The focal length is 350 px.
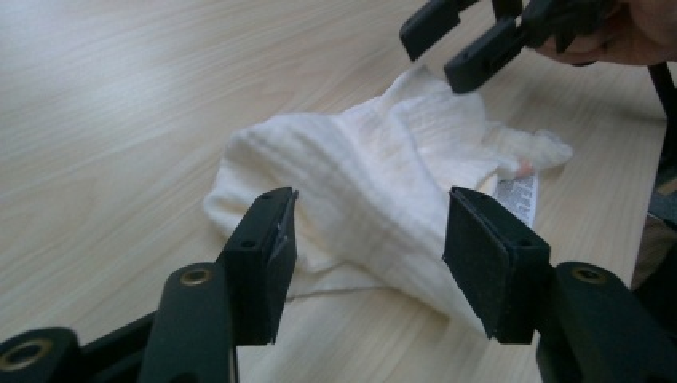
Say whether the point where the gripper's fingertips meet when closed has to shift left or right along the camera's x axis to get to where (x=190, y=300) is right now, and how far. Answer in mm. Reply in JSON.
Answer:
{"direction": "left", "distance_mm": 36}

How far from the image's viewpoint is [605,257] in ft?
0.669

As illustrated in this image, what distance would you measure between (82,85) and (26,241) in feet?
0.370

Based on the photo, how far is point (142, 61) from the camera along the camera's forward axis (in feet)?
0.799

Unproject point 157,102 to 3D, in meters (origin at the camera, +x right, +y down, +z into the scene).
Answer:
(-0.116, -0.057, 0.221)

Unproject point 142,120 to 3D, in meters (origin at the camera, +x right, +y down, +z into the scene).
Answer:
(-0.120, -0.044, 0.211)

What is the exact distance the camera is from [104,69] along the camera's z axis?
23.2cm

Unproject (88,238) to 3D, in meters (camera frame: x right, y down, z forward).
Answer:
(-0.118, 0.022, 0.163)

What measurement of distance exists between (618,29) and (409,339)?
0.239 meters

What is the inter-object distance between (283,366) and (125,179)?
128 mm

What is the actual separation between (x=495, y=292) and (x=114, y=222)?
0.172 meters

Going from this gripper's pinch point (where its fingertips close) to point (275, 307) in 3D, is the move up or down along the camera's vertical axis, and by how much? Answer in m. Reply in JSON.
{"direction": "down", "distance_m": 0.019}

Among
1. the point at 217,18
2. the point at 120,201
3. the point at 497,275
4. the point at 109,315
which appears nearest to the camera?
the point at 497,275

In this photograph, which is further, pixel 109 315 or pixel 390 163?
pixel 390 163

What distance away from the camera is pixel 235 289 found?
0.240ft

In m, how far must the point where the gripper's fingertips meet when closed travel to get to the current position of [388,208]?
0.048

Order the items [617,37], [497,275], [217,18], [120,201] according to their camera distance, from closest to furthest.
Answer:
[497,275], [120,201], [617,37], [217,18]

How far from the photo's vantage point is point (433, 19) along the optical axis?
0.210 meters

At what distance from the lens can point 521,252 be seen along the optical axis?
0.231 feet

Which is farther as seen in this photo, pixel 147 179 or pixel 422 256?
pixel 147 179

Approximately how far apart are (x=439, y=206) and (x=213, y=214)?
111 mm

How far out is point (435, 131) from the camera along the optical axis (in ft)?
0.704

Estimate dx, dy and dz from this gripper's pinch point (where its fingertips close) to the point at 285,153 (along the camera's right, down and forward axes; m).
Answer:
(-0.035, -0.026, 0.053)

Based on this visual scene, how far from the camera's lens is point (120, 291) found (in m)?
0.151

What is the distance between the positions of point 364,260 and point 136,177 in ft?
0.425

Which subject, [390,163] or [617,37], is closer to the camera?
[390,163]

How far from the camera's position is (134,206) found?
0.577 feet
